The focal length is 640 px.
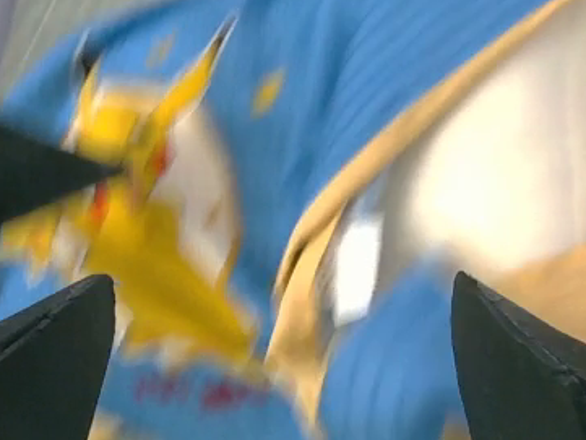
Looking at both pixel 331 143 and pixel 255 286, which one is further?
pixel 255 286

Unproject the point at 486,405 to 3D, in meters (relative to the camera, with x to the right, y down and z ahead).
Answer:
(0.036, 0.035, 0.120)

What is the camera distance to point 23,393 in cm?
10.3

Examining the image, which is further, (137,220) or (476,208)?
(137,220)

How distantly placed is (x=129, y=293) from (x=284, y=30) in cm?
19.5

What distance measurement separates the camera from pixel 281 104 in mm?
390

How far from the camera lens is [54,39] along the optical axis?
72.1 cm

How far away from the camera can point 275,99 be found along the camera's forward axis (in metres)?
0.395

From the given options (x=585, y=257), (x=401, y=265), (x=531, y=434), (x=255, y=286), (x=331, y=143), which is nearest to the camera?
(x=531, y=434)

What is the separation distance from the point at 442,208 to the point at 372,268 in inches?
1.72

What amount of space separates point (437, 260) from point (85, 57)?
385mm

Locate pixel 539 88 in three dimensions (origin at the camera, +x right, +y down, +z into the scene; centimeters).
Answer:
(11.7, -6.2, 29.8)

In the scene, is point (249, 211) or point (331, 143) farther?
point (249, 211)

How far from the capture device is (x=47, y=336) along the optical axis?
112 mm

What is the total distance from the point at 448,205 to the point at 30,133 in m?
0.206

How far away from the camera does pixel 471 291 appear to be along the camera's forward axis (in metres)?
0.134

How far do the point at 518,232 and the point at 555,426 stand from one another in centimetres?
21.0

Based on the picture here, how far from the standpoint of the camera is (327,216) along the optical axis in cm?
31.3

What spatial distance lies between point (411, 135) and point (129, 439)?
0.363 meters

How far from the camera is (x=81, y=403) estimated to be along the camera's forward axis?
129 mm

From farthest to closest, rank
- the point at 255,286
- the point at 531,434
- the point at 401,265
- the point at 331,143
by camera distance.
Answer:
the point at 255,286 > the point at 331,143 > the point at 401,265 > the point at 531,434

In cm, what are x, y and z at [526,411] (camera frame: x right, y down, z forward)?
(3.6, 3.0, 9.9)

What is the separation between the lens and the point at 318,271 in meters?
0.312
